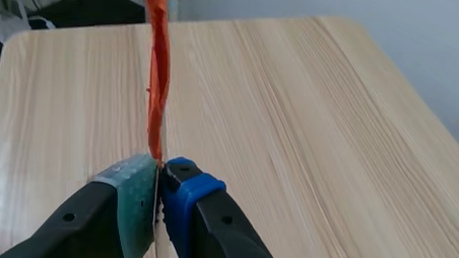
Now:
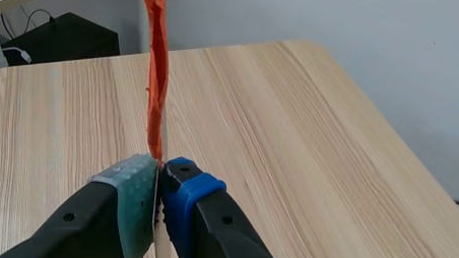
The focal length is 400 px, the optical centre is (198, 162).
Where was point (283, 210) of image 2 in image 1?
[309, 190]
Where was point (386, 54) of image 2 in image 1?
[426, 35]
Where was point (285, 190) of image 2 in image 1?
[312, 169]
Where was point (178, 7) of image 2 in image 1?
out of view
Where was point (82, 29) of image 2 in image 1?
[108, 2]
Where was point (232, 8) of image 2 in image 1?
out of view
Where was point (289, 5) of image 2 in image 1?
out of view
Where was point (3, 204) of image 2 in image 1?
[18, 168]
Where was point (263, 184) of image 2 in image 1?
[289, 162]
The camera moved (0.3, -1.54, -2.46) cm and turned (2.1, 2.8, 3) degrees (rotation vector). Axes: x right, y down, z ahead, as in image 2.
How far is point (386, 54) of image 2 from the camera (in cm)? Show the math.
Match in image 1: (426, 35)
Lens distortion: small
Without the rotation = (426, 35) rotated by (-2.1, -2.8, -3) degrees = (392, 43)
Parallax in y = 43 - 54 = -11 px
Pixels from centre = 43 - 162 = -119 px
Depth = (focal length * move down - pixels from centre * move ahead) / parallax = (400 * (-1.54) - (-119) * (-2.46)) / (-11) = (-616 - 292.74) / (-11) = -908.74 / (-11) = 82.6 cm
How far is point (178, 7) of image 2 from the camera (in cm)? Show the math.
Match in image 1: out of view, so can't triangulate
Depth by eye ~ 116.3 cm
